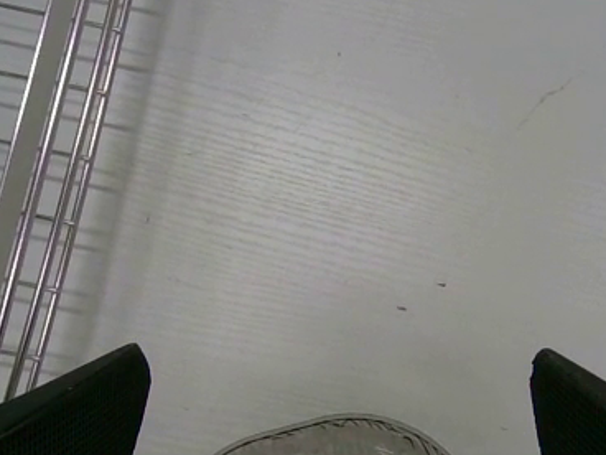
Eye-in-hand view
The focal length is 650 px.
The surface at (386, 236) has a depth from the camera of 31 centimeters.
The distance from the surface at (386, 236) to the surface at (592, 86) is 13 centimeters.
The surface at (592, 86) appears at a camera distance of 32 centimeters.
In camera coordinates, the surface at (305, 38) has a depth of 33 centimeters.
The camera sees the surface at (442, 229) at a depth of 31 centimeters.
